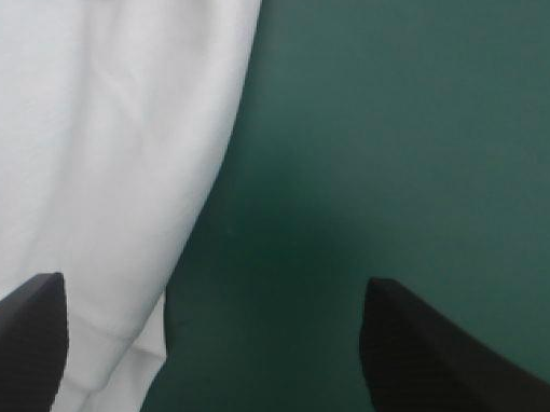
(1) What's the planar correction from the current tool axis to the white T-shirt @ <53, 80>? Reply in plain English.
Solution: Aligning the claw with the white T-shirt @ <53, 80> in the gripper's frame takes 6 cm left and 3 cm up.
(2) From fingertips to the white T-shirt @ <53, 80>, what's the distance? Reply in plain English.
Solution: The distance separating the white T-shirt @ <53, 80> from the fingertips is 13 cm.
